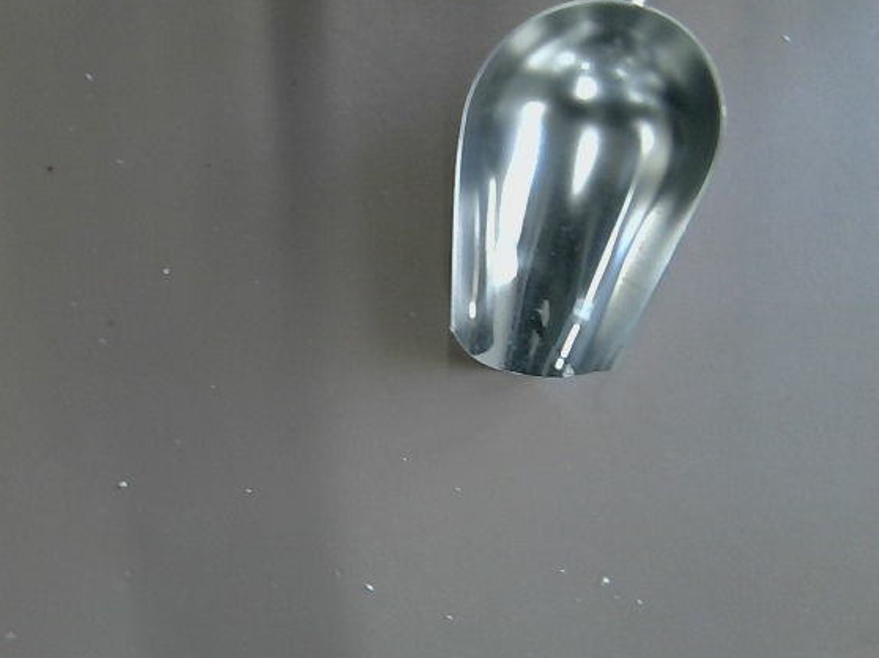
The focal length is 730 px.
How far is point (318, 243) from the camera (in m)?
0.317
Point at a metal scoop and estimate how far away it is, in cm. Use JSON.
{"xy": [593, 115], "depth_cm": 29.1}
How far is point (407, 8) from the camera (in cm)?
31.4
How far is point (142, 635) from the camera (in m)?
0.323
